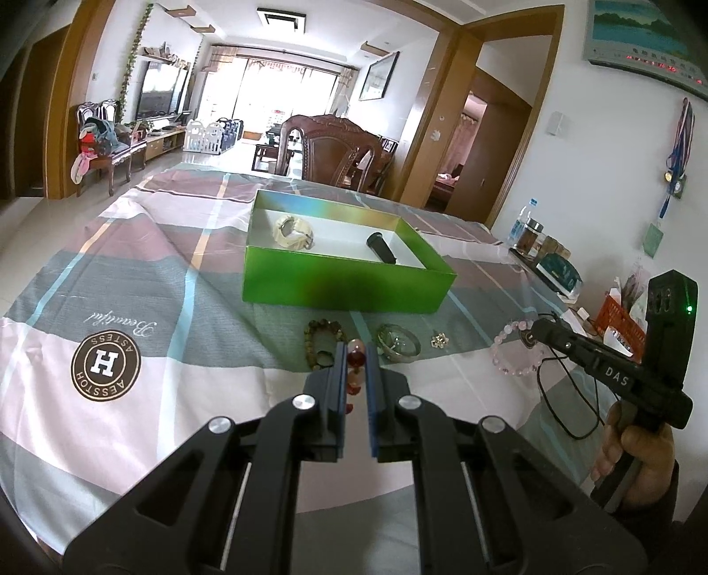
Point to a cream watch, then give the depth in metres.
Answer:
(292, 231), 0.436 metres

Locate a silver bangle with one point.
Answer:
(398, 343)

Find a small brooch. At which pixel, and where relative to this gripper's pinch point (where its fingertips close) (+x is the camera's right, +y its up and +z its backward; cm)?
(439, 339), offset (11.5, -4.5, -21.9)

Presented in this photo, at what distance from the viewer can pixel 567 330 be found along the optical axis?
17.4 cm

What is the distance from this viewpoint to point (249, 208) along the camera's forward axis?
0.50 meters

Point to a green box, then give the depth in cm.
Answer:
(345, 289), 31.9 cm

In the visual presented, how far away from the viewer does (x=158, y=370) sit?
182 mm

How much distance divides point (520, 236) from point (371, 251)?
0.80 m

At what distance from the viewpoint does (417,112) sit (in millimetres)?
2140

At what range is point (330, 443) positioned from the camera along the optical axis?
0.06 meters

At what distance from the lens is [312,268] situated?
28.7 centimetres

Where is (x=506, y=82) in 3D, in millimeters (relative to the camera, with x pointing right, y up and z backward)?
(1546, 2025, -1889)

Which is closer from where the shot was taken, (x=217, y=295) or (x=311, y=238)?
(x=217, y=295)

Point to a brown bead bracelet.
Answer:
[321,343]

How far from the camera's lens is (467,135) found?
4796mm

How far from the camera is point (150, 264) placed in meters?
0.28

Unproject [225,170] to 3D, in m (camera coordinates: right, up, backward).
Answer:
(-0.378, 0.323, -0.685)

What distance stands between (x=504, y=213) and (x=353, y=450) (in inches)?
55.89

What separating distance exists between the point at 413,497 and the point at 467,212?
354.6 cm

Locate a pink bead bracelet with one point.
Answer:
(516,349)

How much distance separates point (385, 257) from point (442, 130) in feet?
7.25

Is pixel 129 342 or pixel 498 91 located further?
pixel 498 91

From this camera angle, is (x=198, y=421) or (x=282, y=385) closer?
(x=198, y=421)
